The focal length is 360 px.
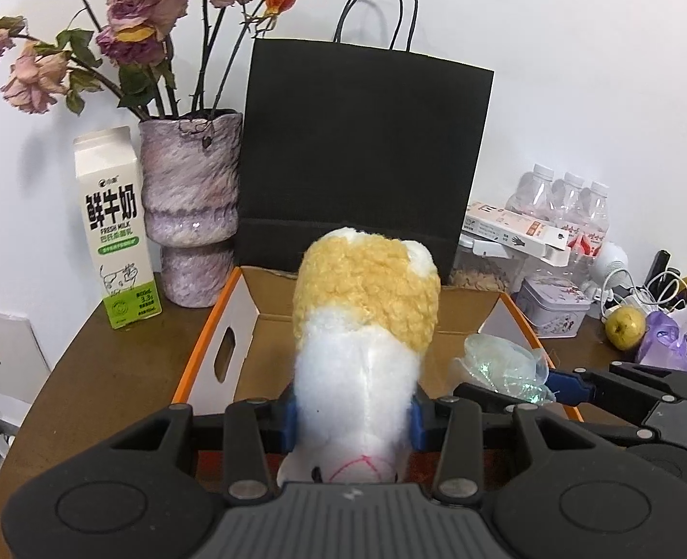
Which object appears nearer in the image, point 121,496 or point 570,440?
point 121,496

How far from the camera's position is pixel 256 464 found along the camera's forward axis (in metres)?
0.066

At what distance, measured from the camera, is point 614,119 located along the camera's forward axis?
42.6 centimetres

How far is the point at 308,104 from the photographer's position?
335 millimetres

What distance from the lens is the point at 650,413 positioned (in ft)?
0.346

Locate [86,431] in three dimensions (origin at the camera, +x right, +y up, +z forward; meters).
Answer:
(-0.245, -0.140, 0.253)

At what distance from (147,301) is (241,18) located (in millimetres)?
384

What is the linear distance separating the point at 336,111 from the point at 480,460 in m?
0.346

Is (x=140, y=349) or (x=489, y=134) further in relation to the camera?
(x=489, y=134)

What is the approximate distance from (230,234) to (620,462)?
41.4 centimetres

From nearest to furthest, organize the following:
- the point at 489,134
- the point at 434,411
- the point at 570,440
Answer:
1. the point at 570,440
2. the point at 434,411
3. the point at 489,134

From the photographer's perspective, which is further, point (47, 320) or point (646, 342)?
point (47, 320)

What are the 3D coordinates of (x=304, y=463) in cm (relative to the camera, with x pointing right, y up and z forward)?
(-1.3, -5.9, 10.4)

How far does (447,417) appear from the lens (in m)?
0.098

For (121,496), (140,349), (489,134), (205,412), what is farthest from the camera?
(489,134)

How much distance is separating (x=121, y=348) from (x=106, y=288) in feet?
0.237

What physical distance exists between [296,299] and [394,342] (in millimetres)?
42

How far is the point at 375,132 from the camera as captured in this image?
348 mm

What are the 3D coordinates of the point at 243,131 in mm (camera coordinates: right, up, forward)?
(-105, 155, 343)

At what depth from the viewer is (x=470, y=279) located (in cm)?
44.1

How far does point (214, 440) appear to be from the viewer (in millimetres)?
90

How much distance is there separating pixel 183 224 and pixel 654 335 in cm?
65.1

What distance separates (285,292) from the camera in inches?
16.53
